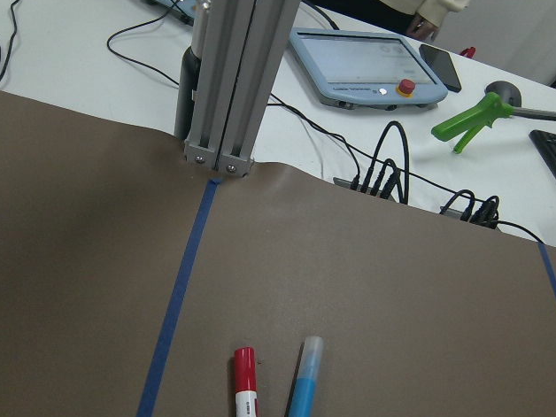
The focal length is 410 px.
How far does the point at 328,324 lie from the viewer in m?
0.35

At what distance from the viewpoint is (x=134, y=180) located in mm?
390

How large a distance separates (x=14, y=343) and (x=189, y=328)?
0.12 metres

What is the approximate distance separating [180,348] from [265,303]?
0.260 ft

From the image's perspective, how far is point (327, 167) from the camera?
2.088ft

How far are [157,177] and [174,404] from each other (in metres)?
0.21

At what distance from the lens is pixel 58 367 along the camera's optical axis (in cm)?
27.6

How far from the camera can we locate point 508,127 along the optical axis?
0.87 m

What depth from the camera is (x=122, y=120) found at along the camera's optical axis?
1.892 feet

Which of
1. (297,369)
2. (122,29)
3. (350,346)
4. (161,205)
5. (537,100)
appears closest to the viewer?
(297,369)

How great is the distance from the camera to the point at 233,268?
14.22 inches

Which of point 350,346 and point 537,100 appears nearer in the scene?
point 350,346

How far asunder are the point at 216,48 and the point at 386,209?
9.91 inches

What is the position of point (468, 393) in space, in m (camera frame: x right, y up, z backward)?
(0.163, -0.159, -0.350)

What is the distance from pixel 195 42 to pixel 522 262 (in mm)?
430

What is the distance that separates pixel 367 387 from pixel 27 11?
0.75 m

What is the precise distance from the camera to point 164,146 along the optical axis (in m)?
0.42

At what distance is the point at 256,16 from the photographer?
318mm

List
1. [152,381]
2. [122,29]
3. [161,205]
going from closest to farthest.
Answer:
[152,381] → [161,205] → [122,29]

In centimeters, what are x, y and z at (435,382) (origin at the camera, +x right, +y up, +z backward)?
(13.4, -14.8, -34.8)

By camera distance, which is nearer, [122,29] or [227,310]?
[227,310]

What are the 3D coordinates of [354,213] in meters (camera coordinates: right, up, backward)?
(0.083, -0.006, -0.444)

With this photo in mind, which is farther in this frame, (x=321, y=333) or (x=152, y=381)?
(x=321, y=333)
